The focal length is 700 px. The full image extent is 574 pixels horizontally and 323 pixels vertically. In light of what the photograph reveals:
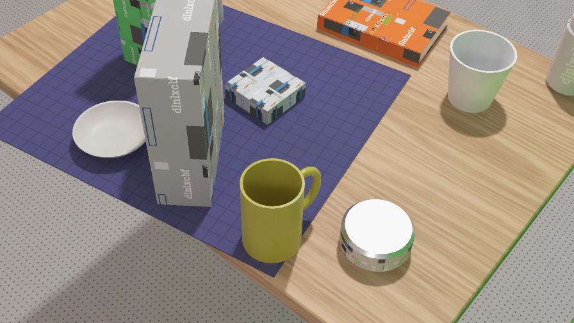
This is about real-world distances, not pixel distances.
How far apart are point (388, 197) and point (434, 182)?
6.5 centimetres

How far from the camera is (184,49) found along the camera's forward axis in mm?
734

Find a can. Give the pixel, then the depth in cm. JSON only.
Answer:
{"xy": [377, 235], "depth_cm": 79.7}

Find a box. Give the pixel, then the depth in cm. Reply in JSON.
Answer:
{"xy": [265, 90], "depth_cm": 96.0}

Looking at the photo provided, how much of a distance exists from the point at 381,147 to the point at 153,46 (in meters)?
0.346

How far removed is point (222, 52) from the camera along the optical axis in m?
1.051

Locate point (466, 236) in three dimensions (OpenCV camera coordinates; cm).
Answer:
(21.4, 9.0, 84.1)

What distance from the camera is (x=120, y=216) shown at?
1818mm

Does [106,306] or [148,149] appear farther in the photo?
[106,306]

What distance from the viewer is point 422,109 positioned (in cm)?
98.4

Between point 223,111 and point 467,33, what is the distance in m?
0.350

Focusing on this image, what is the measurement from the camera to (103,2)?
3.707ft

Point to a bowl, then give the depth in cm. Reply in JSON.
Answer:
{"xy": [109, 129], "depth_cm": 93.6}

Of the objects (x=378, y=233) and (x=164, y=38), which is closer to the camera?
(x=164, y=38)

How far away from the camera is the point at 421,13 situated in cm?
108.4

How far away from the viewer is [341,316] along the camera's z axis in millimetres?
768

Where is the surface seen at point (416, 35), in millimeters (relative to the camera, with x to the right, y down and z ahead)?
(193, -188, 1049)

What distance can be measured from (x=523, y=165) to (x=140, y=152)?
50.0cm

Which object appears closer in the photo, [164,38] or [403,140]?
[164,38]

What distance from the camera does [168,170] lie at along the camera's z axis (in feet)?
2.660

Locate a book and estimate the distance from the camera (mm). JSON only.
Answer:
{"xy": [386, 25], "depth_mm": 1062}
